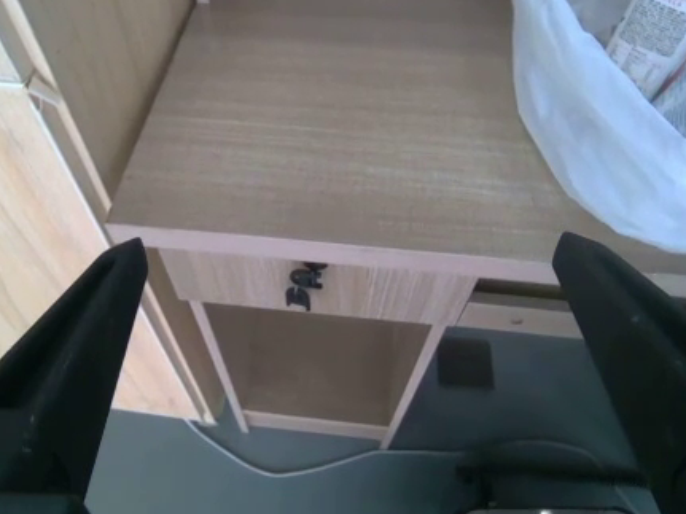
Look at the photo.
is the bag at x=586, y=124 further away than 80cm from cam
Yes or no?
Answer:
no
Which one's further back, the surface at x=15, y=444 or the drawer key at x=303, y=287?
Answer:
the drawer key at x=303, y=287
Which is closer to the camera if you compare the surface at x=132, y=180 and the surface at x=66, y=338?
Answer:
the surface at x=66, y=338
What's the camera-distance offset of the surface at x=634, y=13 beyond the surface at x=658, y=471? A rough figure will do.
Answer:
about 37cm
